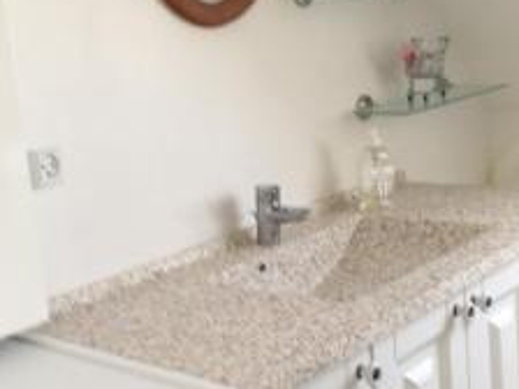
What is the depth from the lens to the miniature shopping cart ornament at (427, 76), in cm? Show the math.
Opposite edges: (425, 38), (425, 107)
Real size parallel to the image plane ≈ 18.4 cm
Size in pixels = 107 − 38 = 69 px
Focal length ≈ 940 px
Depth = focal length × real size / size in pixels = 940 × 18.4 / 69 = 250.7 cm
